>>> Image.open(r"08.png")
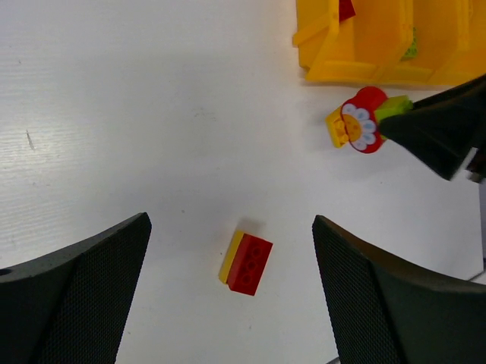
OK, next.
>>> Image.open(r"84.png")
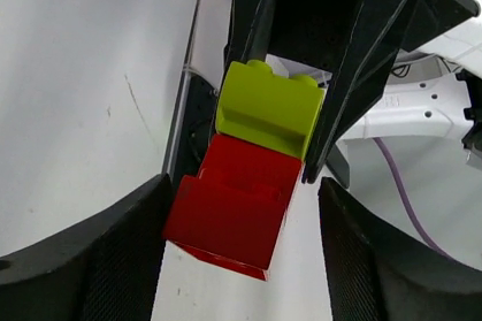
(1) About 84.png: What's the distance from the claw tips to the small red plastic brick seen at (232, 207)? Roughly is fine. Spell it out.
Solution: Two centimetres.
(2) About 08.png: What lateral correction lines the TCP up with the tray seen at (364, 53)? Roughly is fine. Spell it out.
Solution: Right seventeen centimetres.
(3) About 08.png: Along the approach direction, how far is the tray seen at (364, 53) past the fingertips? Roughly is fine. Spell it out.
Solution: Thirty-three centimetres.
